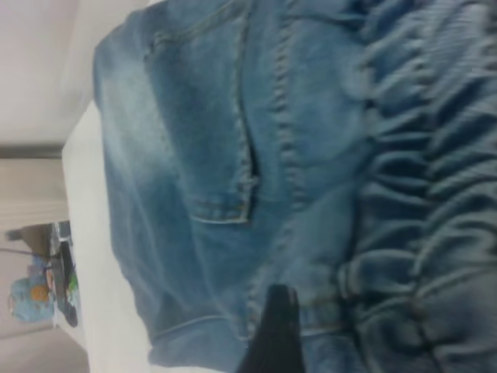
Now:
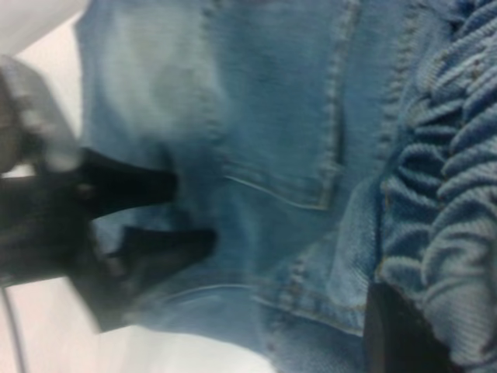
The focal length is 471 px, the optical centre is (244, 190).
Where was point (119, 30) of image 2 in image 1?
[105, 97]
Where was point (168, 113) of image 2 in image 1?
[147, 165]
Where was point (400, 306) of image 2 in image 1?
on the gripper
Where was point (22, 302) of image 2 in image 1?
[105, 356]
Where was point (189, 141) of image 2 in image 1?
[163, 188]
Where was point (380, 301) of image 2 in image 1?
on the gripper
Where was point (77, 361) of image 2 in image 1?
out of view
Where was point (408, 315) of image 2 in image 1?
on the gripper
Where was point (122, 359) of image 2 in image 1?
out of view
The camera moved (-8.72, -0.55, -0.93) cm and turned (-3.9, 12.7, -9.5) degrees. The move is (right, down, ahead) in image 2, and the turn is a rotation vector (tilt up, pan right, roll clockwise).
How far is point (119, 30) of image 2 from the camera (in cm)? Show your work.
Match in image 1: (105, 97)
Lens distortion: small
Without the rotation = (105, 97) rotated by (3.9, -12.7, 9.5) degrees = (1, 19)
Parallax in x = 1 - 119 = -118 px
Pixels from centre = 1 - 244 = -243 px
Depth = (focal length × move right - pixels from centre × move ahead) / parallax = (471 × (-8.72) - (-243) × (-0.93)) / (-118) = (-4107.12 - 225.99) / (-118) = -4333.11 / (-118) = 36.7 cm
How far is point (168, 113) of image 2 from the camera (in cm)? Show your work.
Match in image 1: (147, 165)
Lens distortion: small
Without the rotation = (147, 165) rotated by (3.9, -12.7, 9.5) degrees = (39, 104)
Parallax in x = 39 - 168 = -129 px
Pixels from centre = 39 - 244 = -205 px
Depth = (focal length × move right - pixels from centre × move ahead) / parallax = (471 × (-8.72) - (-205) × (-0.93)) / (-129) = (-4107.12 - 190.65) / (-129) = -4297.77 / (-129) = 33.3 cm
